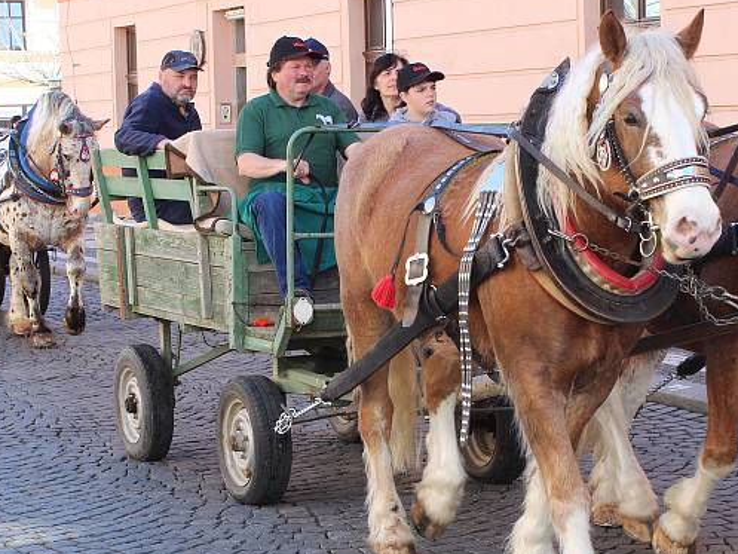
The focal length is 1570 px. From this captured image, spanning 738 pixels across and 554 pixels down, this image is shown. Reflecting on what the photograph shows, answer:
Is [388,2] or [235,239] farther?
[388,2]

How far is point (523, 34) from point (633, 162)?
1058cm

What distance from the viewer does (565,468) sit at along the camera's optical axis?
465cm

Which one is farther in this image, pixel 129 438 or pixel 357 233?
pixel 129 438

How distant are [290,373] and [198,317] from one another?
62 centimetres

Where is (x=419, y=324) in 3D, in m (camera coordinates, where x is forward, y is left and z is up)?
(5.36, -0.17, -0.16)

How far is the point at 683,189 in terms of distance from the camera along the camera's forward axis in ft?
13.8

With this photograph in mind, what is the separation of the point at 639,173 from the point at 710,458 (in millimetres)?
1375

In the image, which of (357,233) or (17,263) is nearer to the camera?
(357,233)

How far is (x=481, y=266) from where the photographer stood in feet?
16.1

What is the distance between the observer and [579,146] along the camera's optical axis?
4.53m

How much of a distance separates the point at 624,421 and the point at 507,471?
3.30ft

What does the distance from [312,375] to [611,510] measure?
1.34m

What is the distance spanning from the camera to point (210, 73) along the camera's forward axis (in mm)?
20240

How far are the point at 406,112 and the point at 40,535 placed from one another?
341 cm

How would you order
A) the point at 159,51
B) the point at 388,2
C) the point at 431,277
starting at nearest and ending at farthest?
the point at 431,277, the point at 388,2, the point at 159,51

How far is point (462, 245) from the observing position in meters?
5.18

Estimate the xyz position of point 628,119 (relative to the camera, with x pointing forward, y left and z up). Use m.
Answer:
(4.39, -0.73, 0.44)

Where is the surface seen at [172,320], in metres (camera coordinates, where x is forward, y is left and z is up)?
(7.32, 0.91, -0.20)

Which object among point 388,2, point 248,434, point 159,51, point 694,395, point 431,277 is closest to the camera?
point 431,277

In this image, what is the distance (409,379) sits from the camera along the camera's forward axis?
6.14 m

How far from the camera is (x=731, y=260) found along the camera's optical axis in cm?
518

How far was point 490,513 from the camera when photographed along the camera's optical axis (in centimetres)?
633
